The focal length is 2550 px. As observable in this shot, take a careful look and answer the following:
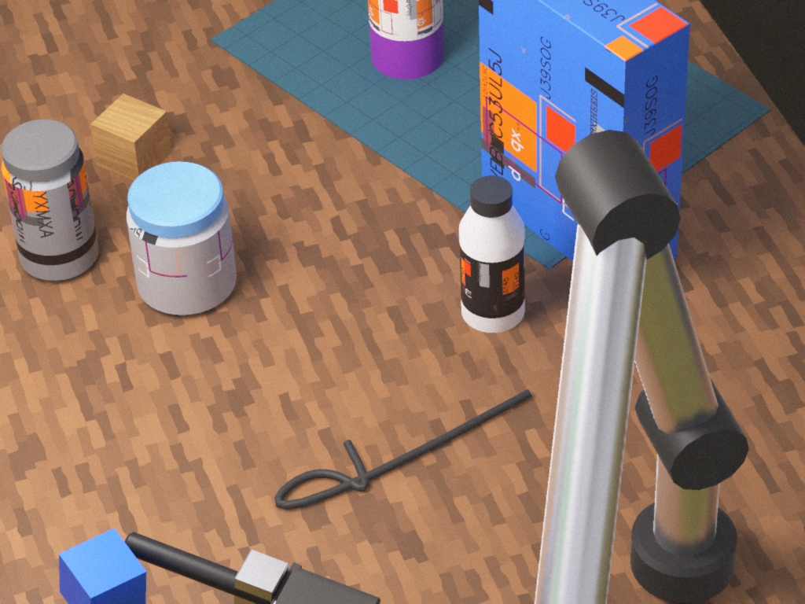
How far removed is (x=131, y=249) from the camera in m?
1.87

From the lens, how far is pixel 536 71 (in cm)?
181.9

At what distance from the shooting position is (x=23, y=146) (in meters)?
1.85

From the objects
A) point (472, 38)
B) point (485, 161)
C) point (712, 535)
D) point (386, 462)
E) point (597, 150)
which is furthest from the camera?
point (472, 38)

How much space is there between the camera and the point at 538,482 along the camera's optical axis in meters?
1.76

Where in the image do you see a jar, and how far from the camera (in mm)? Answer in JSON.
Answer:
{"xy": [181, 238], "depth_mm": 1830}

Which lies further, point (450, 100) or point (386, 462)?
point (450, 100)

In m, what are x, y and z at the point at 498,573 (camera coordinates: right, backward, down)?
(0.064, -1.703, 0.182)

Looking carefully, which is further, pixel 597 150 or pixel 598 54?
pixel 598 54

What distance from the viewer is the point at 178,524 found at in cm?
174.4

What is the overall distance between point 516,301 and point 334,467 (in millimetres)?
189

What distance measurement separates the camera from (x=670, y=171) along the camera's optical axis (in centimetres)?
183.5

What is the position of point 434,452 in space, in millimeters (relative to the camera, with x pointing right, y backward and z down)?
(22, -1782, 105)

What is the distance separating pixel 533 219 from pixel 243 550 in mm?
369

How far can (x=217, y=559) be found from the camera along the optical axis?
67.73 inches

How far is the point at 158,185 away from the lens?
1.85 m

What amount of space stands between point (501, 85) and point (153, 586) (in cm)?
45.3

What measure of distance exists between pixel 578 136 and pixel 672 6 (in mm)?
346
